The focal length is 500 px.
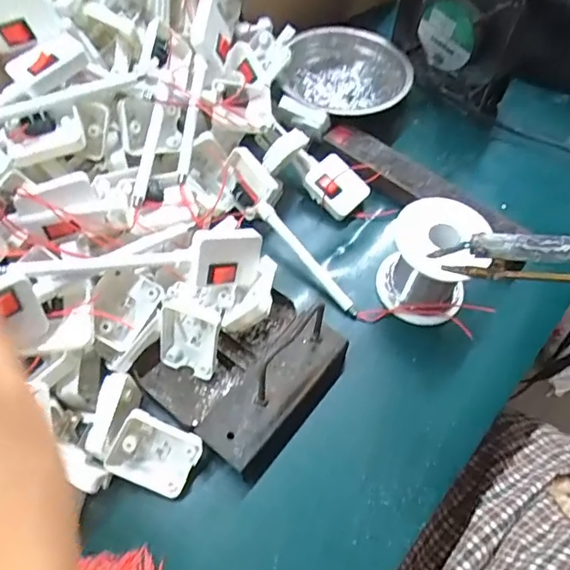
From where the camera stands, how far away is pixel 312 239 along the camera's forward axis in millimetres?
407

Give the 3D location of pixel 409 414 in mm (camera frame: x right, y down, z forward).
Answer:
(84, 87, 337)

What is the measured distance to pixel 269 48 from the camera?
44.2cm

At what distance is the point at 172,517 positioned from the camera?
0.30 metres

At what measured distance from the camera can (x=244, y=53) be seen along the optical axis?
16.70 inches

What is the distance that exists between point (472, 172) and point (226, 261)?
260 mm

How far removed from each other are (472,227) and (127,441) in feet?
0.84

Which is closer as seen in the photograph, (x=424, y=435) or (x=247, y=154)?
(x=424, y=435)

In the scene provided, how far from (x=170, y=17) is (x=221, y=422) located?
1.070 feet

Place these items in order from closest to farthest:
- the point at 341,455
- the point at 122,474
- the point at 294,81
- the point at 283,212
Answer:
the point at 122,474, the point at 341,455, the point at 283,212, the point at 294,81

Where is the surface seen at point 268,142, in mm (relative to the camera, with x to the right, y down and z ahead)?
(-13, -114, 402)

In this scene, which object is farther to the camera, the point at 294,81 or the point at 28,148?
the point at 294,81

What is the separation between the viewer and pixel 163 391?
0.33m

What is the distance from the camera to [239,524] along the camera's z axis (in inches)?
11.65

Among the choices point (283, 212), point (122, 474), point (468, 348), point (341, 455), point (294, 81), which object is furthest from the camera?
point (294, 81)

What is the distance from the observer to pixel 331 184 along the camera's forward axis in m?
0.41

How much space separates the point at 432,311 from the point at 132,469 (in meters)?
0.23

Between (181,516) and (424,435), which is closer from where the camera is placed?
(181,516)

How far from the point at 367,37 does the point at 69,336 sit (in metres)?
0.40

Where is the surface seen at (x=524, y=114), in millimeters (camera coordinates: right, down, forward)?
(230, -163, 480)

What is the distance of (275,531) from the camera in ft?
0.97

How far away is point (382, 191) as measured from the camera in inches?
16.72

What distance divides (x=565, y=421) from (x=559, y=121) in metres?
0.88
